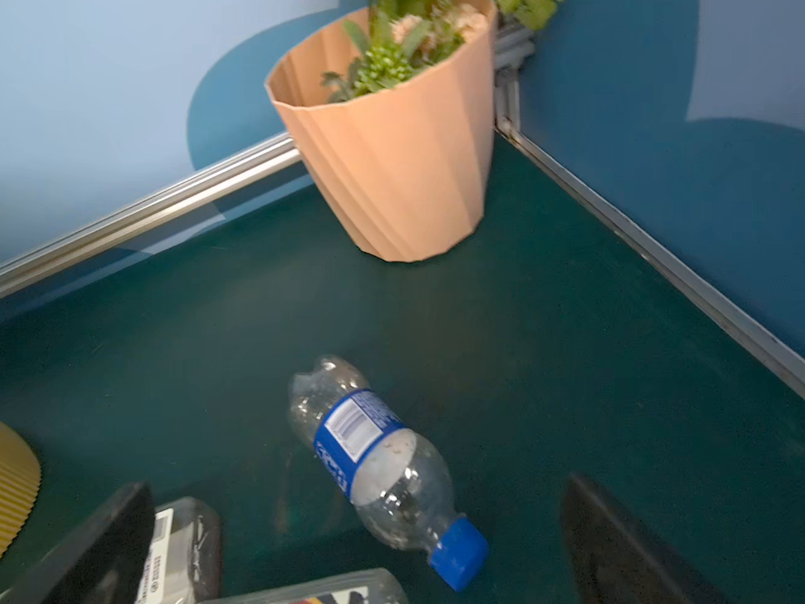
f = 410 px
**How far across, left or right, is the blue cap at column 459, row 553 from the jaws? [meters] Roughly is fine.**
right by 0.06

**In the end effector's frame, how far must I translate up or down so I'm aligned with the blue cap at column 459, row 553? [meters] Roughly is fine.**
down by 0.14

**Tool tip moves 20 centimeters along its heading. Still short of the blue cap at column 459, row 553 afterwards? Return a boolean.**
false

